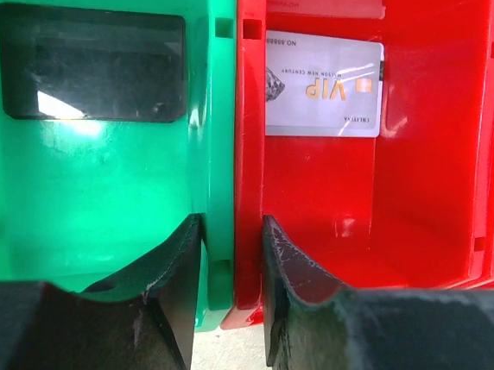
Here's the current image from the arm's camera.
[request] How wide is the dark card at [91, 61], for grasping purposes, in cm?
[reply] about 5.6 centimetres
[request] For the dark card at [91, 61] and the red bin at [316, 206], which is farther from the camera?
[reply] the red bin
[request] The green bin at [100, 180] and the pale VIP card at [323, 84]: distance, in cm?
[reply] about 13.9 centimetres
[request] What length does the dark card at [91, 61] have, in cm?
[reply] about 9.1 centimetres
